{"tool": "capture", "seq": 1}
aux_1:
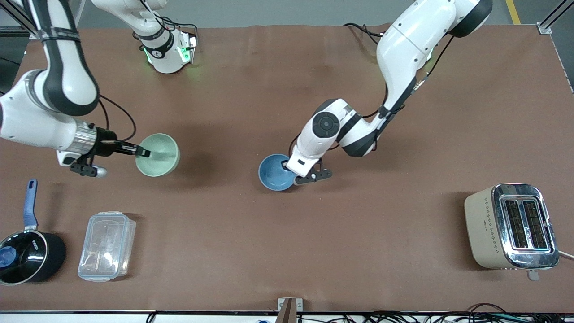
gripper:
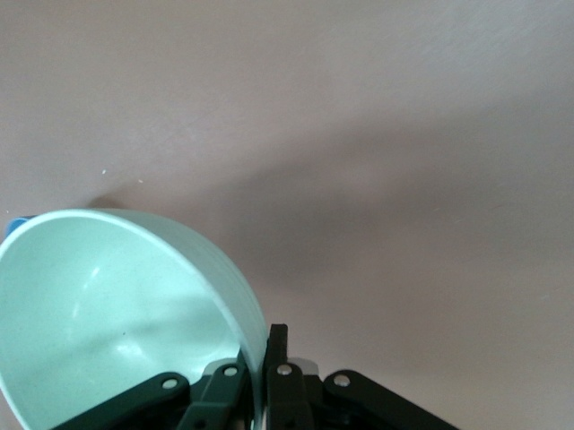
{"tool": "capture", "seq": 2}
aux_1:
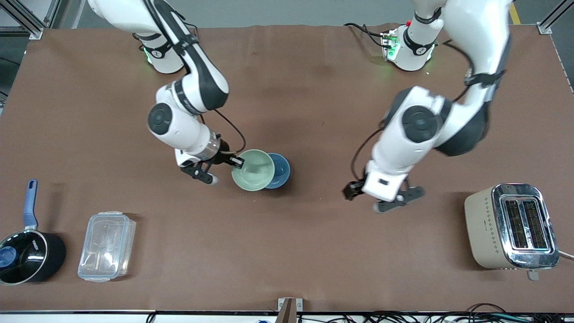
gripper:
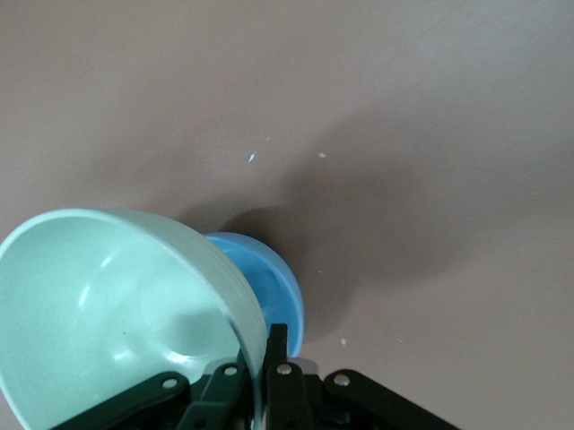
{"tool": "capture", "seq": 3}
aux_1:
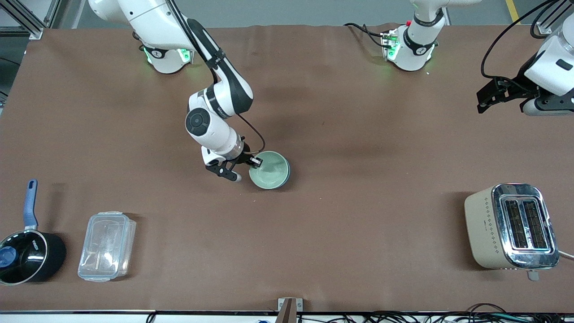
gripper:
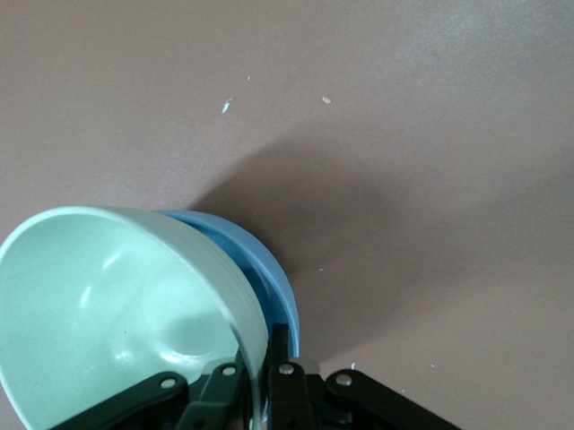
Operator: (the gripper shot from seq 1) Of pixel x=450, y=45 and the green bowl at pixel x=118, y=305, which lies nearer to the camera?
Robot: The green bowl at pixel x=118, y=305.
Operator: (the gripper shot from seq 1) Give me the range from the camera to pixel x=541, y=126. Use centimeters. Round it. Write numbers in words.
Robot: Twenty-six centimetres.
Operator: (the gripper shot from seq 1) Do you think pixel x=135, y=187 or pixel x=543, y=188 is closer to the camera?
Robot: Pixel x=543, y=188.
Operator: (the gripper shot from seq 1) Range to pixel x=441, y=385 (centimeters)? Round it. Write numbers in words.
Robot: Thirty-seven centimetres.
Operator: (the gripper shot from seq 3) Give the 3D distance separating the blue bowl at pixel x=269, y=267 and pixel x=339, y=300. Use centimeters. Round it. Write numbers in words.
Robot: Six centimetres.
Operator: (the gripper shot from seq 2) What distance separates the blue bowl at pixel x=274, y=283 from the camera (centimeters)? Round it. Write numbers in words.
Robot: Twenty-six centimetres.
